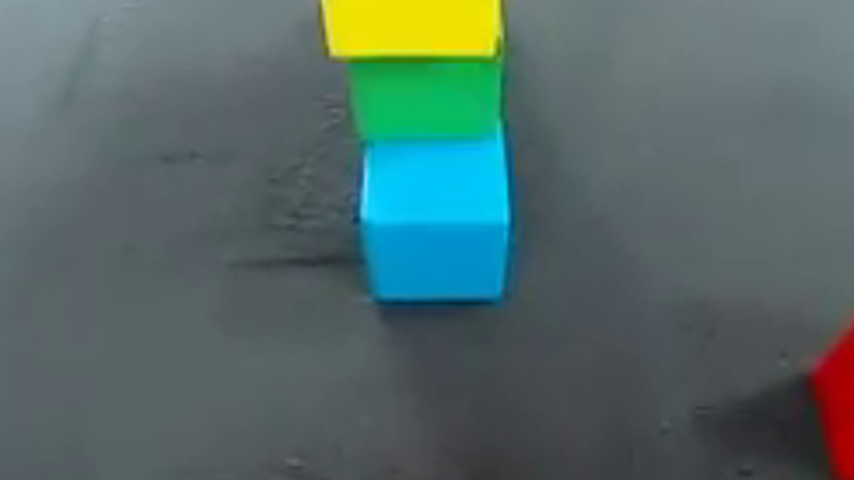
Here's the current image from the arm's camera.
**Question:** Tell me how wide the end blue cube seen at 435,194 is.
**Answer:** about 30 millimeters

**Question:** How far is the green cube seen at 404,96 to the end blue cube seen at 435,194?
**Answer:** about 21 millimeters

